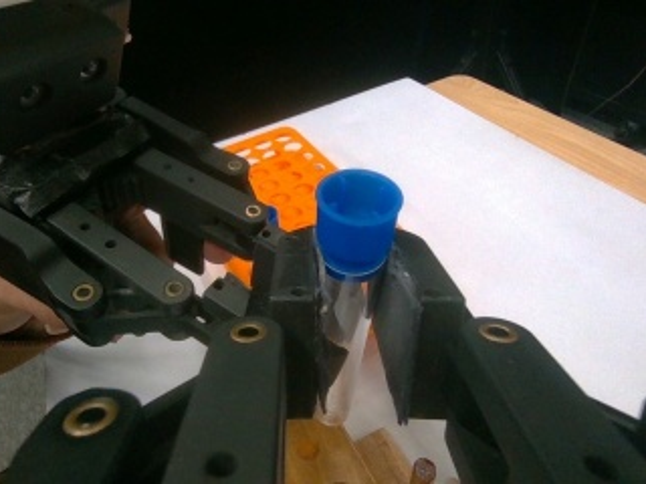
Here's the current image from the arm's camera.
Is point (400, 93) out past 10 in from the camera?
yes
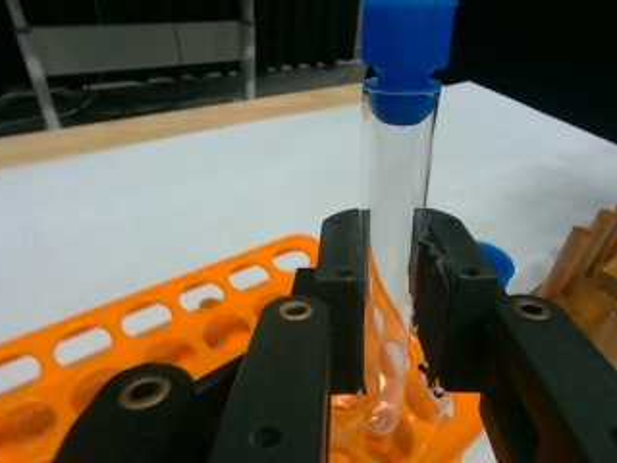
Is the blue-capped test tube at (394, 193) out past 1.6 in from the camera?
yes
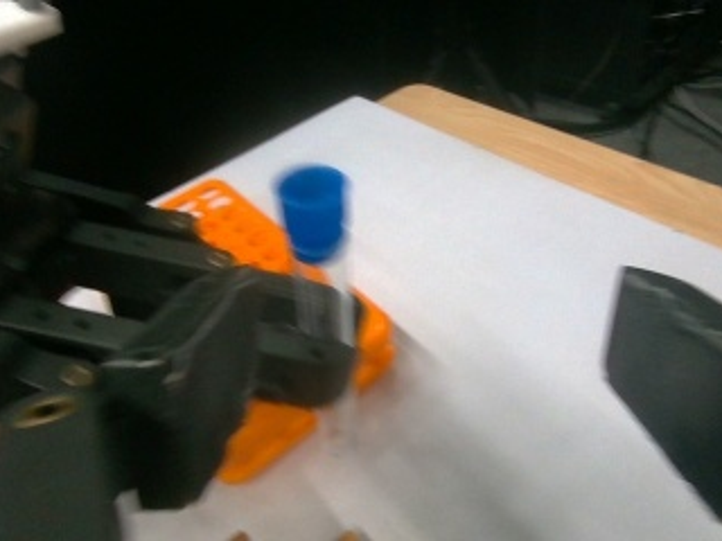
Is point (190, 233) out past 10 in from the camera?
no
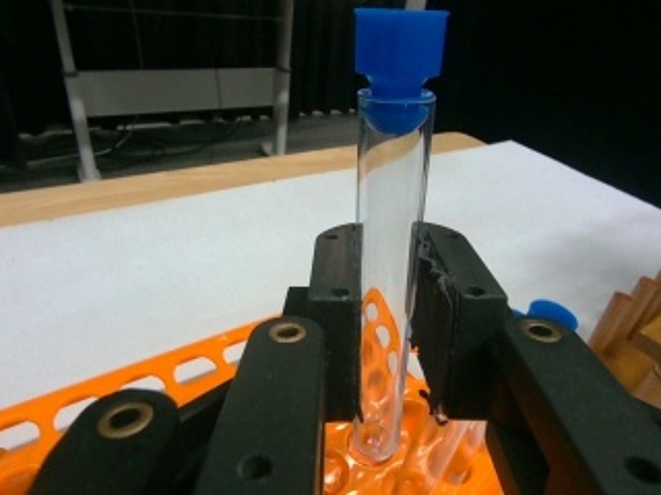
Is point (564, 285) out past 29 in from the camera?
no
